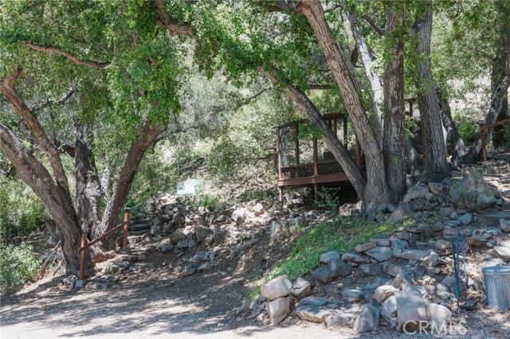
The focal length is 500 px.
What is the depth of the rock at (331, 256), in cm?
815.6
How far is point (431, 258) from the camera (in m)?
7.395
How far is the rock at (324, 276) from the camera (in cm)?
770.1
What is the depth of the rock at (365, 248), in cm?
818.0
